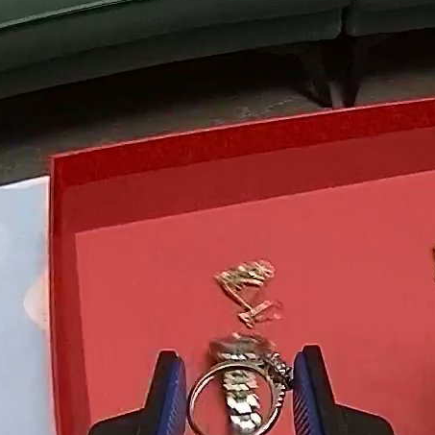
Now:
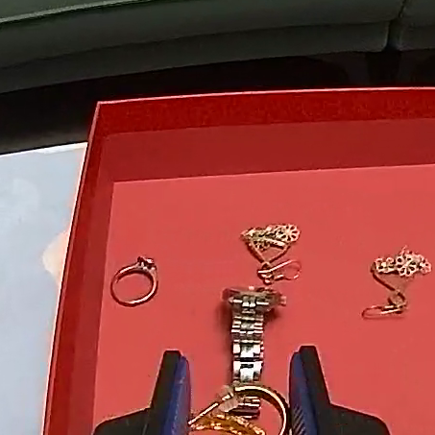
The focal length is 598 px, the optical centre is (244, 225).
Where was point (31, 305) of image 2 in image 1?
[18, 357]
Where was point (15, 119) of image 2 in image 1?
out of view
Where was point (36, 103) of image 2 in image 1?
out of view
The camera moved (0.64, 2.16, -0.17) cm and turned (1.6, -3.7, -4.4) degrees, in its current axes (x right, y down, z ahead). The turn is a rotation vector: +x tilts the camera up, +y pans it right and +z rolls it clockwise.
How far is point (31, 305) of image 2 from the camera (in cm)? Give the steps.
In image 1: (18, 357)
Lens distortion: too large to triangulate
Estimated depth ≈ 24.7 cm
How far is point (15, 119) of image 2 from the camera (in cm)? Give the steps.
In image 1: out of view, so can't triangulate
Estimated depth ≈ 108.0 cm
